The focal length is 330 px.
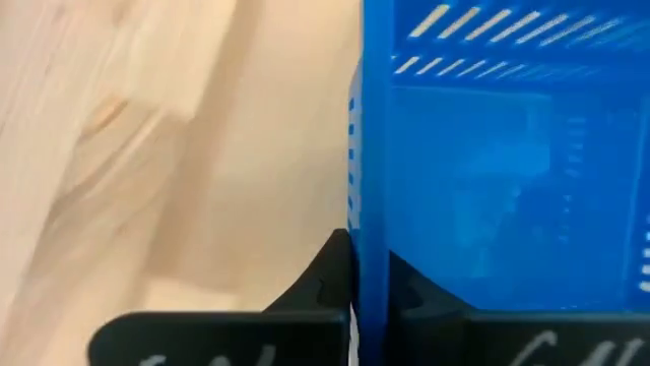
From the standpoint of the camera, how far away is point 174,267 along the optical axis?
6.32 inches

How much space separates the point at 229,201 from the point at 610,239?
225 mm

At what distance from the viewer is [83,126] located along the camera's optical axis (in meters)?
0.15

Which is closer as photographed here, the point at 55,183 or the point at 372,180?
the point at 372,180

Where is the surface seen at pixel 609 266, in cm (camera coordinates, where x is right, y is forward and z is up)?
(17.4, 20.0, -4.9)

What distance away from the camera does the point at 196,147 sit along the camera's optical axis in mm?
166

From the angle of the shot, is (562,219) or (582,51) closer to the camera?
(582,51)

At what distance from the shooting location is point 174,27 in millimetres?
167

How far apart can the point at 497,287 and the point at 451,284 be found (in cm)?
2.9

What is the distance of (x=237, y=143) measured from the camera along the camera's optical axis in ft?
0.56

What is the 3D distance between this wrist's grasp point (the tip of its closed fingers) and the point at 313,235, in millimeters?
72

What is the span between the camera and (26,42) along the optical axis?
5.95 inches

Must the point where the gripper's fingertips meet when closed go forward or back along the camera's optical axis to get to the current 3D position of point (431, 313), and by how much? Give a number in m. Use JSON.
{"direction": "back", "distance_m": 0.053}

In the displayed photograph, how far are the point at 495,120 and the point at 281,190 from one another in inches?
4.80

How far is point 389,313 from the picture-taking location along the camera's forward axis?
0.213ft

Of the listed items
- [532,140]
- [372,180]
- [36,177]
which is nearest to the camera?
[372,180]

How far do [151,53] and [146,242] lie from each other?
0.305 feet

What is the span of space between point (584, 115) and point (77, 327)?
11.19 inches

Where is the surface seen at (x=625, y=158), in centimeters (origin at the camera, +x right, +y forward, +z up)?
(17.9, 19.5, 1.7)

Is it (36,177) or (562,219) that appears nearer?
(36,177)

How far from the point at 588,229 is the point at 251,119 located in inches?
8.12

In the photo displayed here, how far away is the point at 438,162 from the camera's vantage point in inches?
6.98

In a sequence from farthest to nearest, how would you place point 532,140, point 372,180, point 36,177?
1. point 532,140
2. point 36,177
3. point 372,180

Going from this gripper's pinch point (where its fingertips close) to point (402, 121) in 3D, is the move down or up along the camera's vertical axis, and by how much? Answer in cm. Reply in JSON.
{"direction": "up", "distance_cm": 5.2}

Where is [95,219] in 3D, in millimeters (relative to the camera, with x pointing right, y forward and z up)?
(-106, 154, -15)

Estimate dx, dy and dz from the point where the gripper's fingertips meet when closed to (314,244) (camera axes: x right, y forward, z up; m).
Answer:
(-0.016, 0.069, -0.013)

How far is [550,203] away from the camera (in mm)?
191
